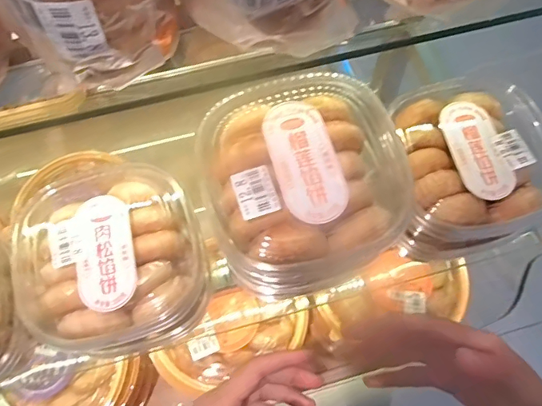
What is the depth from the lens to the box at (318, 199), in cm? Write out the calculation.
Edges: (267, 81), (344, 282)
True span parallel to the image plane ~ 18.2 cm
Apparent span = sqrt((344 - 267)**2 + (282 - 81)**2) = 215 px
Focal length ~ 480 px
Depth = focal length * true span / apparent span = 480 * 18.2 / 215 = 40.6 cm
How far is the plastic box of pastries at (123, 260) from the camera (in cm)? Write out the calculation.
Edges: (10, 262), (208, 262)
True span parallel to the image plane ~ 18.7 cm
Apparent span = 208 - 10 = 198 px
Depth = focal length * true span / apparent span = 480 * 18.7 / 198 = 45.3 cm
